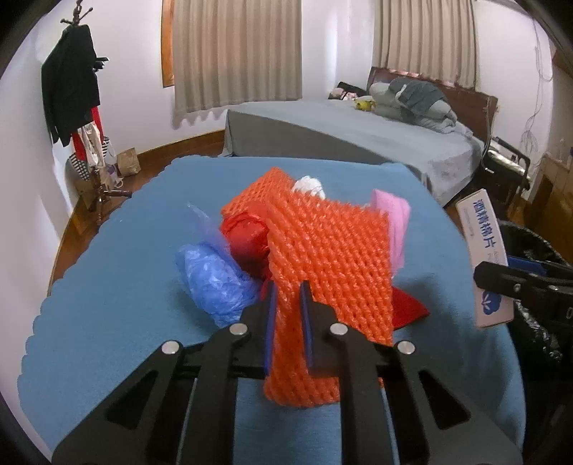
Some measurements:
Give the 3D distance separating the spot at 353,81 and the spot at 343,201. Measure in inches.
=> 131.8 inches.
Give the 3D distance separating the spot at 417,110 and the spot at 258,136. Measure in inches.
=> 48.4 inches.
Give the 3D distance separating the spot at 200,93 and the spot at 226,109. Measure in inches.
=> 14.7 inches.
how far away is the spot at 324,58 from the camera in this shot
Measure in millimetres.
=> 2320 millimetres.
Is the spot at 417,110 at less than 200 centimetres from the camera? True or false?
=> True.
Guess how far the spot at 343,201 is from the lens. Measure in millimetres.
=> 322 millimetres.
